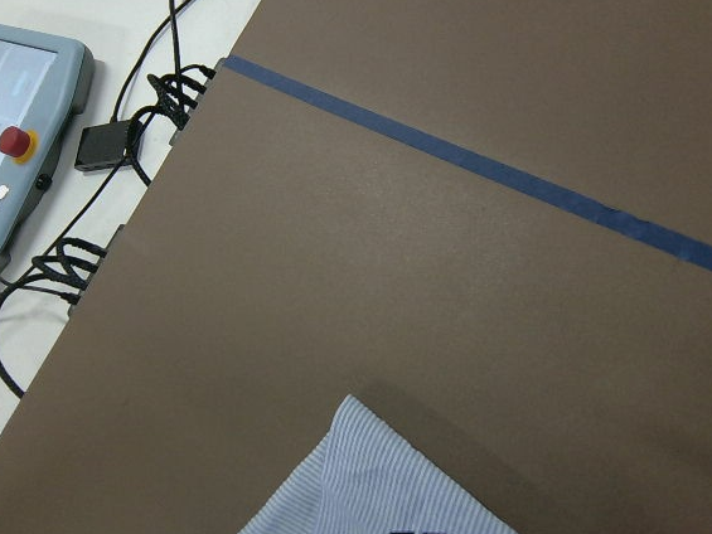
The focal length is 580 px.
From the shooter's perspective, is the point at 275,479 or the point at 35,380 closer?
the point at 275,479

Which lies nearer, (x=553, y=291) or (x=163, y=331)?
(x=553, y=291)

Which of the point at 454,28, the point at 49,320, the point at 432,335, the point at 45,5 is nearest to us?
the point at 432,335

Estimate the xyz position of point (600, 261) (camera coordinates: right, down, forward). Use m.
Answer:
(0.110, -0.003, 0.259)

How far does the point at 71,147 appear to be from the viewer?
0.608 meters

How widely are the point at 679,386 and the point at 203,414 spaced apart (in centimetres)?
23.7

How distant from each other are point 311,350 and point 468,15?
206 millimetres

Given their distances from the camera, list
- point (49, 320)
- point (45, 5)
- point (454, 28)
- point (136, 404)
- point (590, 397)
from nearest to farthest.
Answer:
point (590, 397), point (454, 28), point (136, 404), point (49, 320), point (45, 5)

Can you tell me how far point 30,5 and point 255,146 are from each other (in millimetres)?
557

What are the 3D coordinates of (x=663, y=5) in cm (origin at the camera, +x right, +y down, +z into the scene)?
(15.1, -12.8, 27.9)

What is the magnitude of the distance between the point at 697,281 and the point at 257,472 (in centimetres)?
22.6

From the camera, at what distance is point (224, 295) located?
1.130 ft

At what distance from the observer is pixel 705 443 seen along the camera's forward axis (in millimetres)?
224

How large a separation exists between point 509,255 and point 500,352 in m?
0.047

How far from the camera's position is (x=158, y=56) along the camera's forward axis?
23.35 inches

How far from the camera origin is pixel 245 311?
0.335 m

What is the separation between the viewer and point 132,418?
1.141ft

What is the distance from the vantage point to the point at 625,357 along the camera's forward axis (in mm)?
245

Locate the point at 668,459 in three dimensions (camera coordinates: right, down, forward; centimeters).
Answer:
(12.3, 7.6, 22.8)

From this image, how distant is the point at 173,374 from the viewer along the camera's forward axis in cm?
34.4

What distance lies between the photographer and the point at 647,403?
23.6 cm

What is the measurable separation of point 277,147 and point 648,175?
0.681 feet

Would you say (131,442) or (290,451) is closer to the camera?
(290,451)
